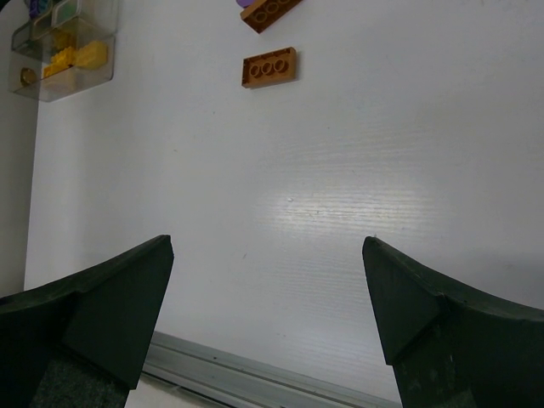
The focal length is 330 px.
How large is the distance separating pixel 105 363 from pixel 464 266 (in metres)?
0.249

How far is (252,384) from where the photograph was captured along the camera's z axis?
0.357 m

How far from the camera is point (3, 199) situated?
66.8 centimetres

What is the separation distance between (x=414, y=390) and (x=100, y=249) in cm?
53.4

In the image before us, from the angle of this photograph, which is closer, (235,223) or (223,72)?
(235,223)

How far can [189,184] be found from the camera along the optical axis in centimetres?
42.3

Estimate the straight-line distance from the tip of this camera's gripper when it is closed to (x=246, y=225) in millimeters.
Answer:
221

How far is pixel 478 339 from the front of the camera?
0.062 meters

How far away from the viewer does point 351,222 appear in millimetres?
304

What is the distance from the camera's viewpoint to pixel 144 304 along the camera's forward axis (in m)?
0.119

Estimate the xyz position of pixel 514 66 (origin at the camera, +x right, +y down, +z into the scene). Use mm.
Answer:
(175, -101, 246)

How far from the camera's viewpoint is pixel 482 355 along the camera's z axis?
0.202 feet

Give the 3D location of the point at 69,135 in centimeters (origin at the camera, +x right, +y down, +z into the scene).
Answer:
(-38.4, -12.1, 60.3)

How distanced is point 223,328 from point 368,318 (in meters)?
0.170

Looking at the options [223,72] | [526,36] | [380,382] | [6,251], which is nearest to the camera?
[526,36]

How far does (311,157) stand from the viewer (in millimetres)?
332

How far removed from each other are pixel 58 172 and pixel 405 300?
2.261 ft

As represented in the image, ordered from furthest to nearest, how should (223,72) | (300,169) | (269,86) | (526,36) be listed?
(223,72) > (269,86) > (300,169) > (526,36)

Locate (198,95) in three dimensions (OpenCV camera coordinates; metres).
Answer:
(-0.104, -0.136, 0.426)

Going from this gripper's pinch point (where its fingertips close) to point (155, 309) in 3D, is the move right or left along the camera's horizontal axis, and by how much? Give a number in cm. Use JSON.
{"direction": "left", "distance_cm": 4.3}

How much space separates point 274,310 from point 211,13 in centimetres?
37.4

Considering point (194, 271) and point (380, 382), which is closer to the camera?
point (380, 382)

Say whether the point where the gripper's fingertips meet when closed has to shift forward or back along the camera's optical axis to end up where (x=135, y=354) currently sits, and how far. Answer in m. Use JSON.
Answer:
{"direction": "back", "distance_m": 0.037}

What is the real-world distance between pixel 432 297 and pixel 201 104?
395 millimetres

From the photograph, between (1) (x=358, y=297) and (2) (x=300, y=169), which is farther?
(2) (x=300, y=169)

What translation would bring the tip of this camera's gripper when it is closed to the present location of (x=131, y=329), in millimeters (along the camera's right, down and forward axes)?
(-43, 23, -40)

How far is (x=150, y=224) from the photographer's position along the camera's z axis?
45.8cm
